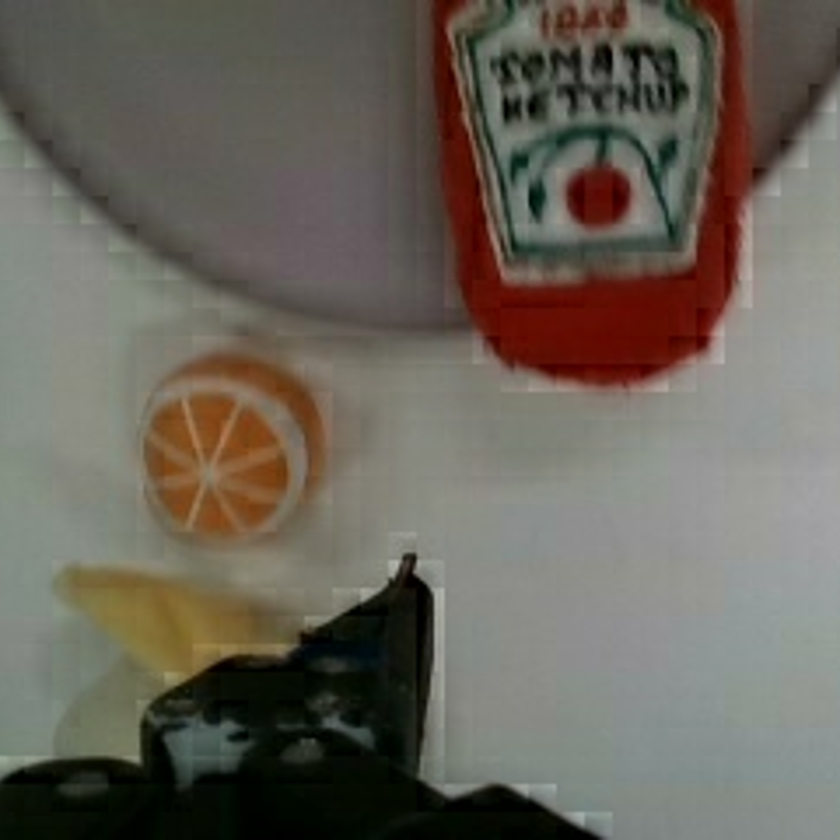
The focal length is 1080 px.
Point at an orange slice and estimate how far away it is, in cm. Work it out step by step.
Location: (232, 428)
Edge pixels: (145, 448), (323, 448)
Size in the image = 323 - 145 = 178 px
Actual size ≈ 4.5 cm
Depth = focal length × actual size / size in the image = 1080 × 4.5 / 178 = 27.3 cm
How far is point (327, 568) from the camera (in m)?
0.281
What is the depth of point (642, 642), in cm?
27.6
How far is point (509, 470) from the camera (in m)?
0.283
